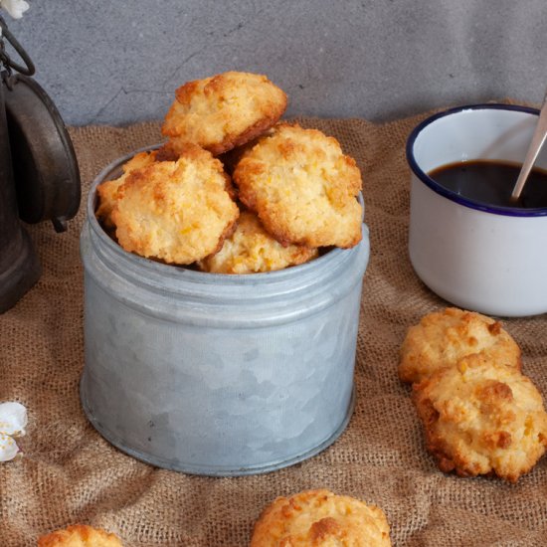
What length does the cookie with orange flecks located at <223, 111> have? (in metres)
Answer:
About 0.051 m.
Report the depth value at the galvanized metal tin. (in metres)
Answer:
The depth is 0.613 m.
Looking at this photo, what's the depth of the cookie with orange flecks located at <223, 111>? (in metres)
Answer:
0.608 m or so.
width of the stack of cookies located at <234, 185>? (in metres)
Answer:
Probably around 0.104 m.
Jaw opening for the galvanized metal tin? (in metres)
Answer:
I'd estimate 0.110 m.
